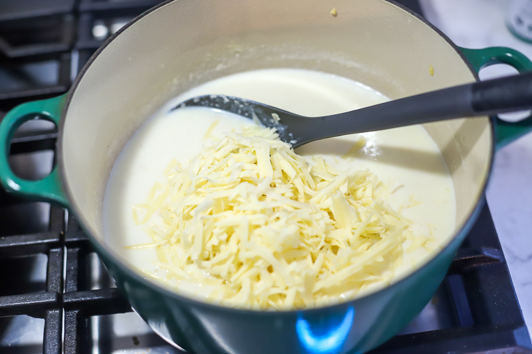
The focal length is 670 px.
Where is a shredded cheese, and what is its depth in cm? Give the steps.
Pixel: (272, 226)
Opposite edges: (134, 210), (425, 242)
Span in pixels = sqrt((425 - 134)^2 + (242 - 210)^2) = 293 px
Physical span ≈ 14.9 cm
Distance = focal length * physical span / span in pixels = 670 * 14.9 / 293 = 34.1 cm
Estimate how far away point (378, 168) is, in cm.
40.5
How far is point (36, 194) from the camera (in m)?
0.329
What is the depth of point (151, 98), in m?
0.444
